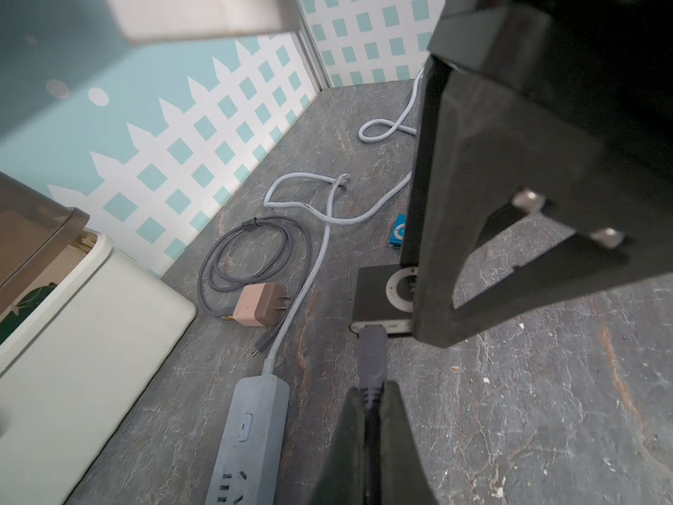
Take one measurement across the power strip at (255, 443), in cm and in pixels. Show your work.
True size: about 4.9 cm
Edges: (222, 435), (280, 450)
Apparent size = sqrt((280 - 222)^2 + (450 - 435)^2) = 60 px
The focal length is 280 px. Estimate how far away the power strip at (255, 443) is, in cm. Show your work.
Distance from the camera = focal length * true size / apparent size = 280 * 4.9 / 60 = 22.9 cm
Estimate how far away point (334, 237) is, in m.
0.369
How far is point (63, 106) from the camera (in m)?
0.354
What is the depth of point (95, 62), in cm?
37.2
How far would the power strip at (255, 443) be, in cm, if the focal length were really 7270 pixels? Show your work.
Distance from the camera = focal length * true size / apparent size = 7270 * 4.9 / 60 = 593.7 cm
